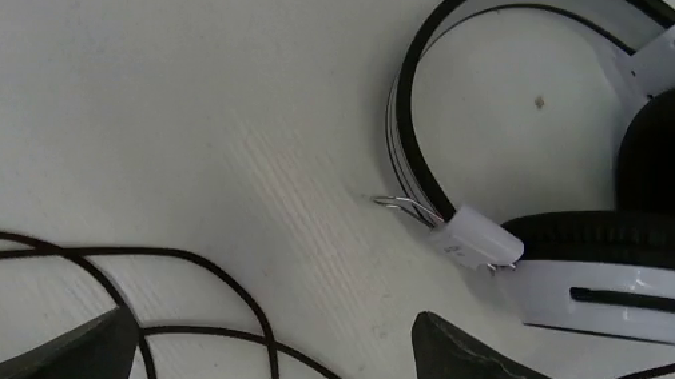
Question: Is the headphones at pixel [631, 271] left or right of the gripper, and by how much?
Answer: Should be 142 millimeters to the right.

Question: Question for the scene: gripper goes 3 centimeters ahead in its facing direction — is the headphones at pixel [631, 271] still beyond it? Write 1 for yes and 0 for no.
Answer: 1

